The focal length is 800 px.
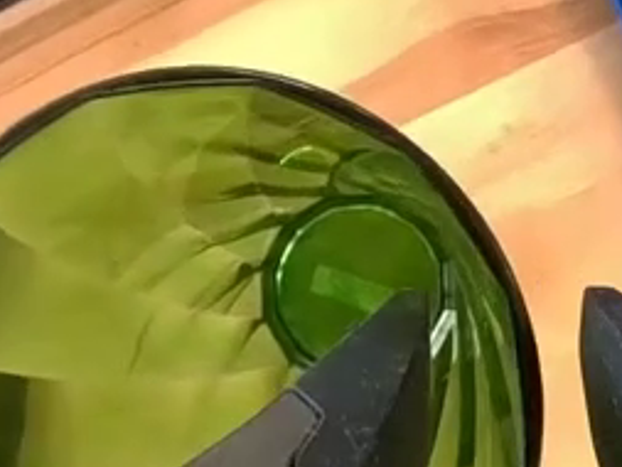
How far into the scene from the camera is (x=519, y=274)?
254 millimetres

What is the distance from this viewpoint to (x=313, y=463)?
0.204 ft

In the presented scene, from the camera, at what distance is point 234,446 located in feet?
0.22

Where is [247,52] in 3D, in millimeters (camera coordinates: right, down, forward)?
(-21, -60, 270)

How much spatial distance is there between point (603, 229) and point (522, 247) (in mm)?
27

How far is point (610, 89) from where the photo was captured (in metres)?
0.24

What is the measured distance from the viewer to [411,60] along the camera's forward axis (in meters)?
0.26

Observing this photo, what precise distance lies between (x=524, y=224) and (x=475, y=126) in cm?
3.6

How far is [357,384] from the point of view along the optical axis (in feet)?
0.25

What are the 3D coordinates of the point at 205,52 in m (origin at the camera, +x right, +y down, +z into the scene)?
(-0.034, -0.061, 0.272)

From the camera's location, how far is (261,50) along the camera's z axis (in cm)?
26.8

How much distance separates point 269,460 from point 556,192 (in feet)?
0.68

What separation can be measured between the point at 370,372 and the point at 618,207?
19.3 centimetres

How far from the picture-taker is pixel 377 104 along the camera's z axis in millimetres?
261

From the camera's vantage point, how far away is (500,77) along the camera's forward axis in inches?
9.93

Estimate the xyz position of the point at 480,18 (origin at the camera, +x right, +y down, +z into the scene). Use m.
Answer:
(0.055, -0.070, 0.253)
